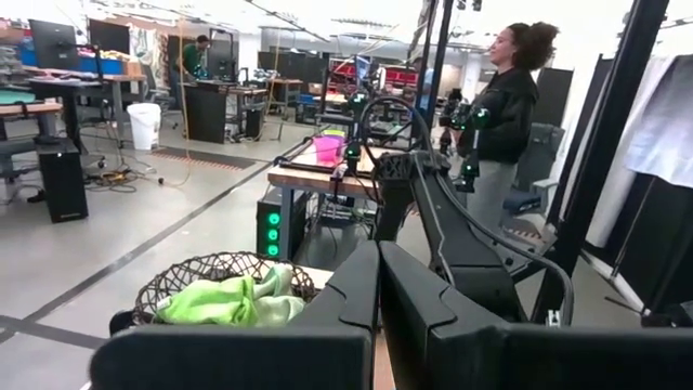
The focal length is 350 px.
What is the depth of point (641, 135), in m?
2.96
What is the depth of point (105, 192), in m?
3.49
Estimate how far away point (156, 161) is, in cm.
451.3
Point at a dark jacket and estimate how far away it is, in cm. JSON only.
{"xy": [509, 96], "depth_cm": 183.1}
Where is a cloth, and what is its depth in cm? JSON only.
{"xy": [239, 302], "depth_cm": 59.2}
